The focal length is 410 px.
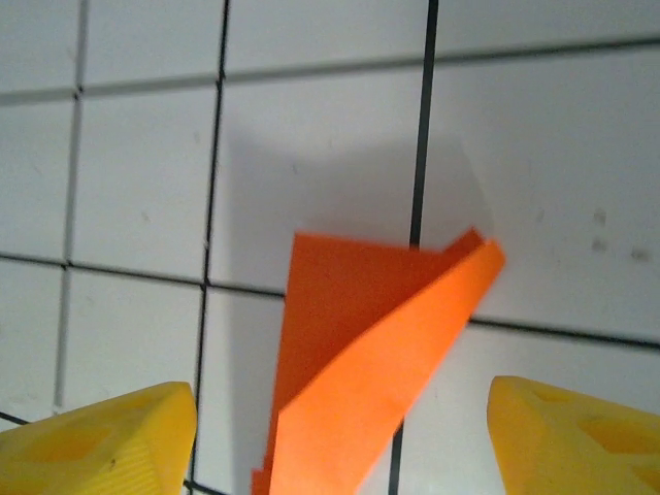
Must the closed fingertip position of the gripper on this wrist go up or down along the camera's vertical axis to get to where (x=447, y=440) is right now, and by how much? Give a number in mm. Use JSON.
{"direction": "down", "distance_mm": 39}

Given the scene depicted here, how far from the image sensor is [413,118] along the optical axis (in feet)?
0.533

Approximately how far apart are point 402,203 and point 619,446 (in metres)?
0.110

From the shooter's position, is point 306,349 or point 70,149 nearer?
point 306,349

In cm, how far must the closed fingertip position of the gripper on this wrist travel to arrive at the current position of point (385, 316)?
6.9

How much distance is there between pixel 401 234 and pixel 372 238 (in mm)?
12

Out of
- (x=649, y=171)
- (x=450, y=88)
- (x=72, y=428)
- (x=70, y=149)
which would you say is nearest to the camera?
(x=72, y=428)

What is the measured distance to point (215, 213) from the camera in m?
0.197

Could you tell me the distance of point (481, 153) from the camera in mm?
153

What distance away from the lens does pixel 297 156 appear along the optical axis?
0.181 meters

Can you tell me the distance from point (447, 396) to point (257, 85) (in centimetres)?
15.9

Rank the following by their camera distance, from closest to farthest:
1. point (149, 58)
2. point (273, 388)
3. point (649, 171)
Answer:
point (649, 171), point (273, 388), point (149, 58)

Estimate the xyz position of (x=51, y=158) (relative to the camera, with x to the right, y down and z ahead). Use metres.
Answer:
(-0.167, -0.056, 0.242)

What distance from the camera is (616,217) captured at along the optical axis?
0.137m

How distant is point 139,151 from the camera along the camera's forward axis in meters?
0.216

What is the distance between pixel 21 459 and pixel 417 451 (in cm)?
13.7

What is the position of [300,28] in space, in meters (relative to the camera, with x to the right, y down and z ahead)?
(-0.013, -0.100, 0.181)

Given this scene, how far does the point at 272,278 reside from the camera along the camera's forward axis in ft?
0.608

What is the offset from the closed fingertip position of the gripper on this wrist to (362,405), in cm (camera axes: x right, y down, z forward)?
(1.0, 2.4, 6.2)

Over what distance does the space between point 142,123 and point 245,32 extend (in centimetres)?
7.3

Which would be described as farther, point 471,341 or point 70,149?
point 70,149

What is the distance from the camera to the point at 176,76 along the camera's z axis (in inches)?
8.15

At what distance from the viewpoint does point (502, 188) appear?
15.0 centimetres

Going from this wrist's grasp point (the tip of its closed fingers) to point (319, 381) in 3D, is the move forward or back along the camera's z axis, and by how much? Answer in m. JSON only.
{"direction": "forward", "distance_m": 0.054}

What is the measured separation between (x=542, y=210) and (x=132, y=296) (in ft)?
0.653

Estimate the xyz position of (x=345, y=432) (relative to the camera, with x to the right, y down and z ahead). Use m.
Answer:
(0.006, 0.070, 0.156)
